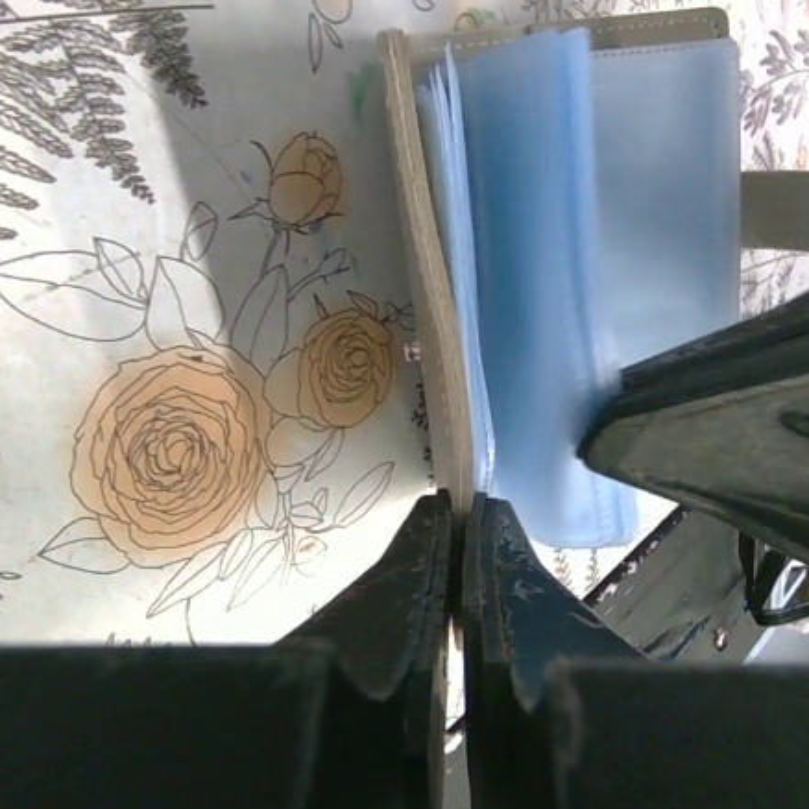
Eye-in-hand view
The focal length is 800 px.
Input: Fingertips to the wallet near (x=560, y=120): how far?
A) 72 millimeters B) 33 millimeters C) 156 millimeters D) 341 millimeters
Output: A
